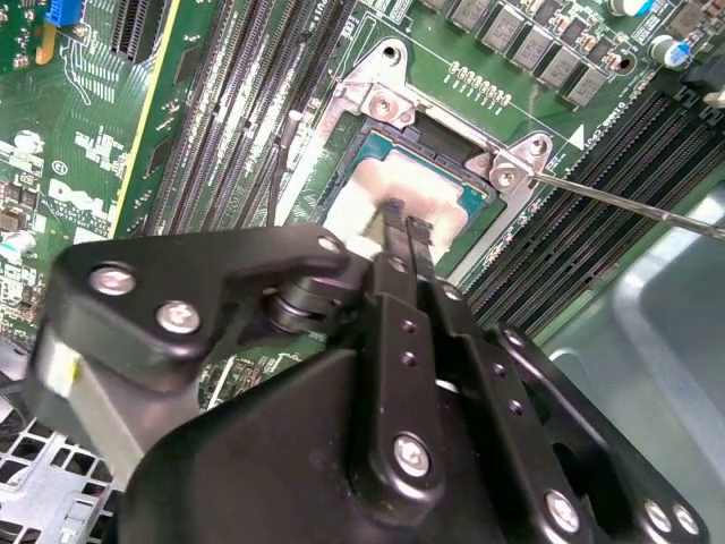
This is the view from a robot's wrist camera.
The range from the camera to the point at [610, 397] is 159 mm.
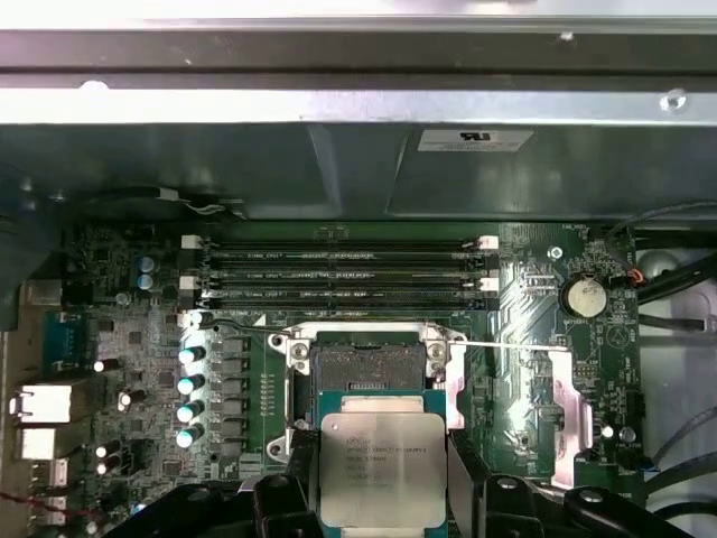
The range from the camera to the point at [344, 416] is 153 mm.
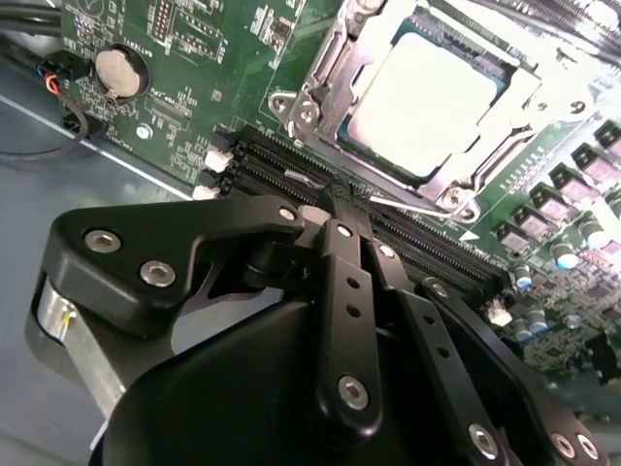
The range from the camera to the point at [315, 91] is 147 mm.
